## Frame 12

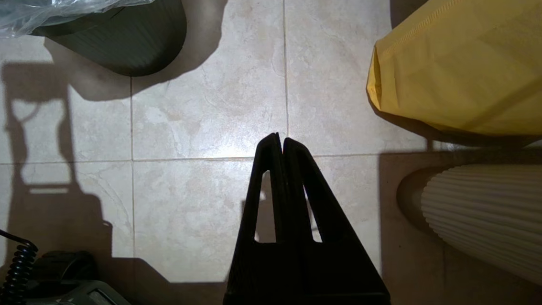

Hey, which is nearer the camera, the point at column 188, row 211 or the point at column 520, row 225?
The point at column 520, row 225
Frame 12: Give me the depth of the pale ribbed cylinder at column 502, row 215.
About 37 centimeters
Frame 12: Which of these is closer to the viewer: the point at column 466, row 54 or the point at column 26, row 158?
The point at column 466, row 54
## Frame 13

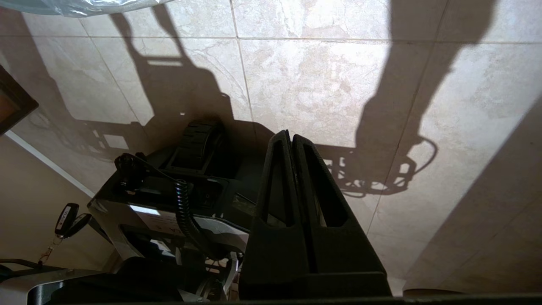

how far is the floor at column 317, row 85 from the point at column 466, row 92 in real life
About 24 centimeters
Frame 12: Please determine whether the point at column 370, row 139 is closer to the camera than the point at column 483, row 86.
No
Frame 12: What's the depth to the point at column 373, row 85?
About 60 centimeters
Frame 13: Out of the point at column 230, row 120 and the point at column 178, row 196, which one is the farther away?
The point at column 230, row 120
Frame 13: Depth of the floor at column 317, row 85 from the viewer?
About 49 centimeters
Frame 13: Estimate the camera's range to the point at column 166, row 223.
About 47 centimeters
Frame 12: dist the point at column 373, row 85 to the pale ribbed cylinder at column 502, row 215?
About 31 centimeters
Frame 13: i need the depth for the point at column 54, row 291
About 41 centimeters
